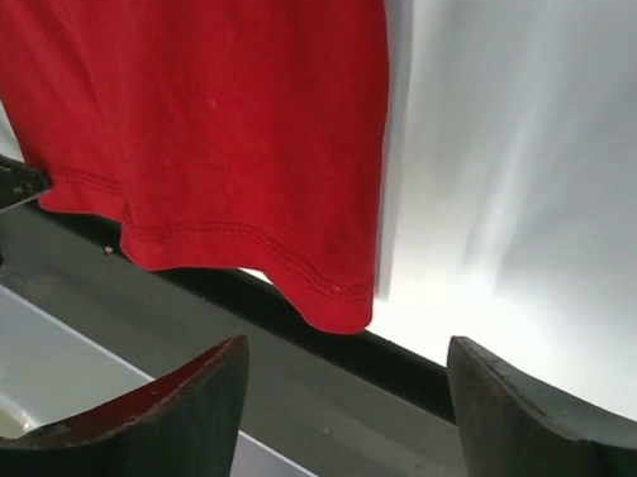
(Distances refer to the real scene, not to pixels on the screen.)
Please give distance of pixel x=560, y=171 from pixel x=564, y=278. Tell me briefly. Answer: Around 4.2 cm.
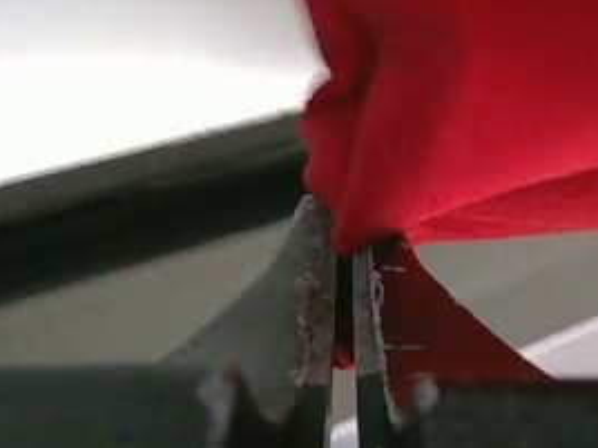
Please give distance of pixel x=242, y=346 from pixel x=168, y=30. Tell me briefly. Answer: Around 9.2 cm.
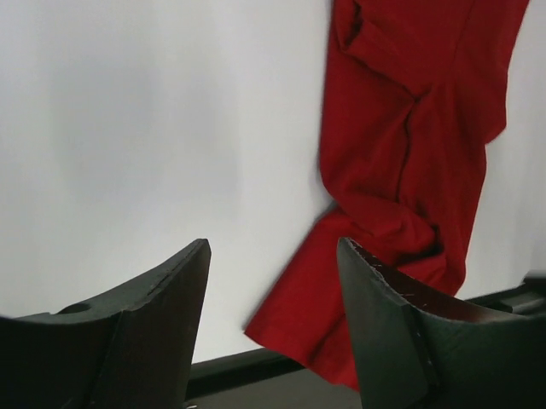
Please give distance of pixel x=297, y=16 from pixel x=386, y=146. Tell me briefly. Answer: Around 14.6 cm.
